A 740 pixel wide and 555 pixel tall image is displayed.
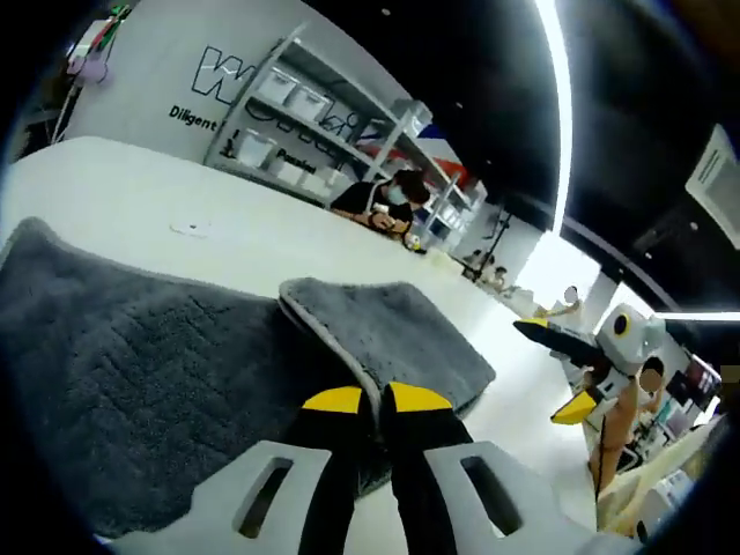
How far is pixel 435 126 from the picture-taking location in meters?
3.495

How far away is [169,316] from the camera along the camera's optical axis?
0.107 meters

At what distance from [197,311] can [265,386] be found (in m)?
0.065

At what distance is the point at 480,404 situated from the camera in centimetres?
24.3

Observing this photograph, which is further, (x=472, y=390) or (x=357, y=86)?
(x=357, y=86)

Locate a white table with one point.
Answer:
(139, 197)

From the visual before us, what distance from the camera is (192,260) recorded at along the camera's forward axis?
19.9 centimetres

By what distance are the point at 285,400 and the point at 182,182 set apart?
1.687 feet

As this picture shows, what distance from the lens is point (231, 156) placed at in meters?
1.636

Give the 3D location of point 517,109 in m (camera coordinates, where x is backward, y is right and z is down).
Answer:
(-2.157, 1.812, -2.126)

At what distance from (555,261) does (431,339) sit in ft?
21.023

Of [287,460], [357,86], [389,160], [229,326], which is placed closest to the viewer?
[287,460]

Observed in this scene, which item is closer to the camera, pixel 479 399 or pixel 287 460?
pixel 287 460

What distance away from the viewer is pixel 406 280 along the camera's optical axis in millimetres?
628

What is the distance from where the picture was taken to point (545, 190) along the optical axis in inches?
145.40

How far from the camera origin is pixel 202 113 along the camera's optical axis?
1.443m

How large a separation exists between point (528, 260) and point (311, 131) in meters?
5.607

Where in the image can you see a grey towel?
[150, 370]

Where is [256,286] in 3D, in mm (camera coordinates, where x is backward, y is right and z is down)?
(-233, -121, 9)

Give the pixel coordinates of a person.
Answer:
(382,202)
